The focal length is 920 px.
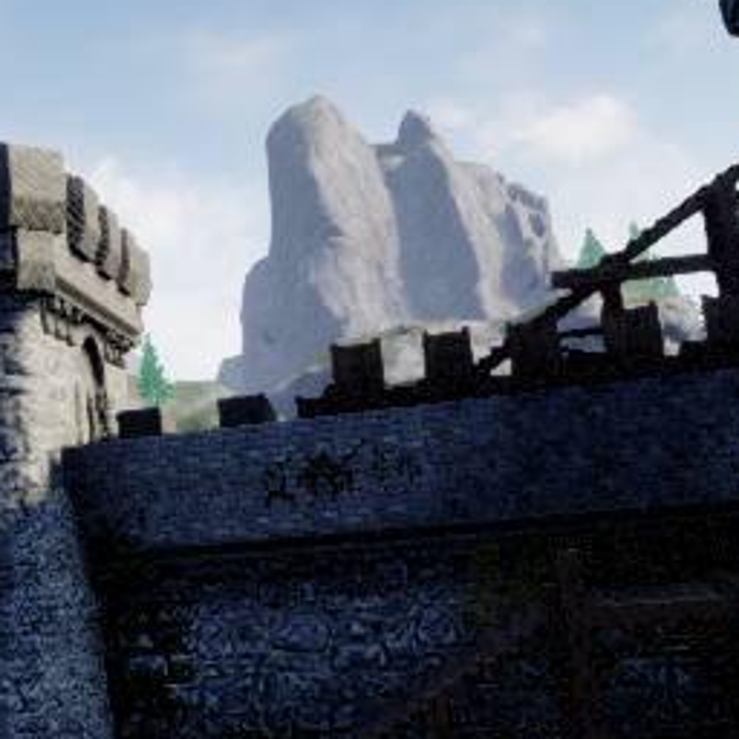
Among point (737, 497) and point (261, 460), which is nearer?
point (737, 497)

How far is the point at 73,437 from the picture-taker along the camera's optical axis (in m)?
22.4

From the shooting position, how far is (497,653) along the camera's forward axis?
55.6ft

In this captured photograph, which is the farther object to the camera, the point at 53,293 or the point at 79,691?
the point at 53,293

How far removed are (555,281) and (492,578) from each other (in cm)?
665

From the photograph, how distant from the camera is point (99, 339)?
26.2 metres

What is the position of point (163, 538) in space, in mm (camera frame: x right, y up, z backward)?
(-4806, -3854, -20690)

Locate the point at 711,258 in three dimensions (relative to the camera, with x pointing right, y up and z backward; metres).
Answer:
(7.31, 2.43, -21.14)

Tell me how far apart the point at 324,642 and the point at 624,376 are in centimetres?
875

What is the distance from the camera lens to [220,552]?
812 inches

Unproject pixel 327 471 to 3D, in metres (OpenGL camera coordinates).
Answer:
(-1.04, -2.26, -20.36)

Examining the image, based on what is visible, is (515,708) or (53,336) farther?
(53,336)

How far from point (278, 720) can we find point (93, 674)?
166 inches

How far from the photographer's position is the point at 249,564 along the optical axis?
20912mm

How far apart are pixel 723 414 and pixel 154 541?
12.4 meters

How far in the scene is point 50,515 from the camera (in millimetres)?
19689

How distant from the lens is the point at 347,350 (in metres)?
21.5

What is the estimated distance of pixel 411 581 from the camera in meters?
20.2

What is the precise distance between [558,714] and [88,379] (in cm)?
1510

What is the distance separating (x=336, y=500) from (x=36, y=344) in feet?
24.9

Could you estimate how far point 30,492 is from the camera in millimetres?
19538
